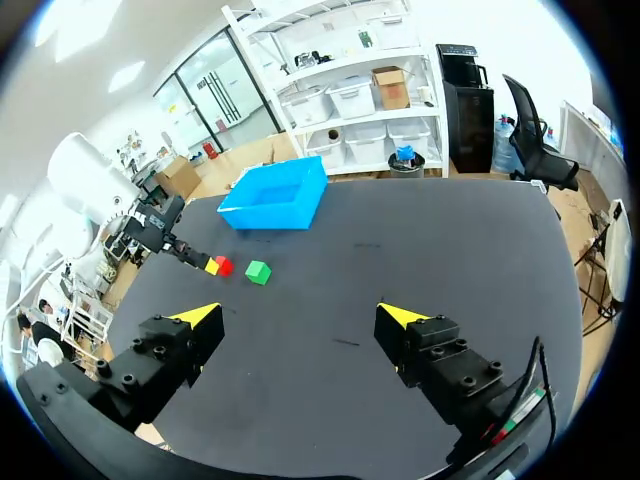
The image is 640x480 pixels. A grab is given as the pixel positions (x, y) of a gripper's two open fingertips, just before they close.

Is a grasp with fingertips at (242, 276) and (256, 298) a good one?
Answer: No

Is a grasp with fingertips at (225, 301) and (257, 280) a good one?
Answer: No

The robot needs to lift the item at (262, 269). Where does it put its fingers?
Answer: [[257, 290], [264, 260]]

